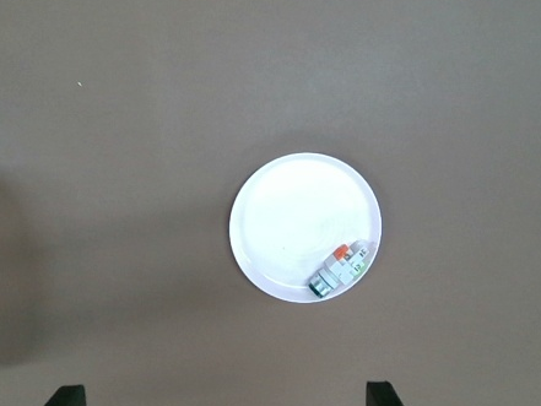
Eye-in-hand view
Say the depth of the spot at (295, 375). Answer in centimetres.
61.7 centimetres.
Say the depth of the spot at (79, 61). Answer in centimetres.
56.2 centimetres.
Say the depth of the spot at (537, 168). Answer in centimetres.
59.6 centimetres.
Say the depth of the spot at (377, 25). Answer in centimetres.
57.0 centimetres.
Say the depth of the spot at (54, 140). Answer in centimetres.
57.1 centimetres.
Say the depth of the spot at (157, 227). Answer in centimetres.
58.8 centimetres.
